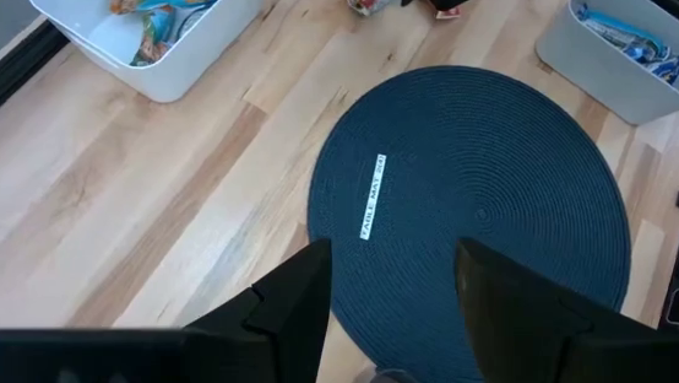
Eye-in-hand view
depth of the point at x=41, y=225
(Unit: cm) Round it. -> Around 39 cm.
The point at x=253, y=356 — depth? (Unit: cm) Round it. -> Around 5 cm.
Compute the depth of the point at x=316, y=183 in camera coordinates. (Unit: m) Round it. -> Around 0.43 m.
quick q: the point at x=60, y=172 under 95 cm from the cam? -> Yes.
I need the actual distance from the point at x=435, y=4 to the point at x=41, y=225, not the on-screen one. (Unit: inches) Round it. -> Around 17 in.
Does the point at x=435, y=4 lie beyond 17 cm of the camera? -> Yes.
